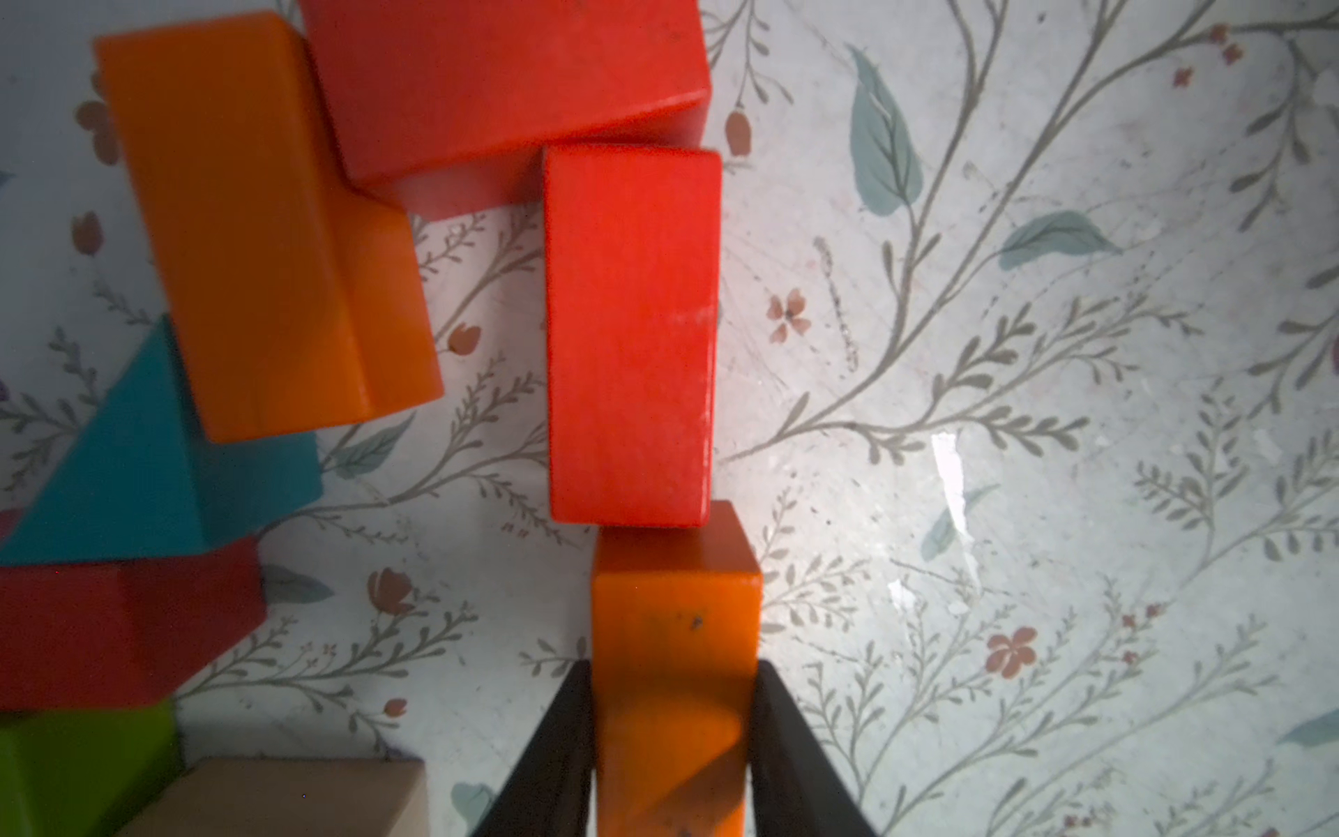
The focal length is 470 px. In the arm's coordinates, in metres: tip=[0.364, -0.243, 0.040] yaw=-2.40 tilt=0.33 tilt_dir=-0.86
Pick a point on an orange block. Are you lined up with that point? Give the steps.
Orange block: pixel (674, 616)
Going straight down, the gripper lands at: (669, 682)
Gap right in the picture ≈ 0.001 m
Gap up in the picture ≈ 0.020 m
Picture right, in the arm's axes = (cos(yaw), sin(yaw)) = (cos(-2.40), sin(-2.40)) = (-0.737, -0.675)
Picture up, in the arm's axes = (-sin(yaw), cos(yaw)) = (0.675, -0.737)
Move = gap right × picture right + gap up × picture up = 0.001 × (-0.737, -0.675) + 0.020 × (0.675, -0.737) = (0.013, -0.015) m
Goal = tip + move = (0.364, -0.243) + (0.013, -0.015) = (0.377, -0.258) m
Distance to move = √(0.013² + (-0.015)²) = 0.01985 m
Lined up (within 0.02 m)? 0.01985 < 0.02, so yes
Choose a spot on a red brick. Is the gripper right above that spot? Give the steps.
Red brick: pixel (630, 334)
Going straight down, the gripper lands at: (669, 682)
Gap right in the picture ≈ -0.006 m
Gap up in the picture ≈ 0.065 m
Picture right, in the arm's axes = (cos(yaw), sin(yaw)) = (cos(-2.40), sin(-2.40)) = (-0.737, -0.675)
Picture up, in the arm's axes = (-sin(yaw), cos(yaw)) = (0.675, -0.737)
Move = gap right × picture right + gap up × picture up = -0.006 × (-0.737, -0.675) + 0.065 × (0.675, -0.737) = (0.048, -0.044) m
Goal = tip + move = (0.364, -0.243) + (0.048, -0.044) = (0.412, -0.287) m
Distance to move = √(0.048² + (-0.044)²) = 0.065 m
Lined up (within 0.02 m)? 0.065 ≥ 0.02, so no
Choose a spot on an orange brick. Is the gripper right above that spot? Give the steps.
Orange brick: pixel (268, 240)
Going straight down, the gripper lands at: (669, 682)
Gap right in the picture ≈ -0.063 m
Gap up in the picture ≈ 0.079 m
Picture right, in the arm's axes = (cos(yaw), sin(yaw)) = (cos(-2.40), sin(-2.40)) = (-0.737, -0.675)
Picture up, in the arm's axes = (-sin(yaw), cos(yaw)) = (0.675, -0.737)
Move = gap right × picture right + gap up × picture up = -0.063 × (-0.737, -0.675) + 0.079 × (0.675, -0.737) = (0.100, -0.016) m
Goal = tip + move = (0.364, -0.243) + (0.100, -0.016) = (0.464, -0.259) m
Distance to move = √(0.100² + (-0.016)²) = 0.101 m
Lined up (within 0.02 m)? 0.101 ≥ 0.02, so no
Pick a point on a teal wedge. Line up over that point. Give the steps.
Teal wedge: pixel (145, 463)
Going straight down, the gripper lands at: (669, 682)
Gap right in the picture ≈ -0.089 m
Gap up in the picture ≈ 0.045 m
Picture right, in the arm's axes = (cos(yaw), sin(yaw)) = (cos(-2.40), sin(-2.40)) = (-0.737, -0.675)
Picture up, in the arm's axes = (-sin(yaw), cos(yaw)) = (0.675, -0.737)
Move = gap right × picture right + gap up × picture up = -0.089 × (-0.737, -0.675) + 0.045 × (0.675, -0.737) = (0.096, 0.027) m
Goal = tip + move = (0.364, -0.243) + (0.096, 0.027) = (0.460, -0.216) m
Distance to move = √(0.096² + 0.027²) = 0.100 m
Lined up before the move (within 0.02 m)? 0.100 ≥ 0.02, so no
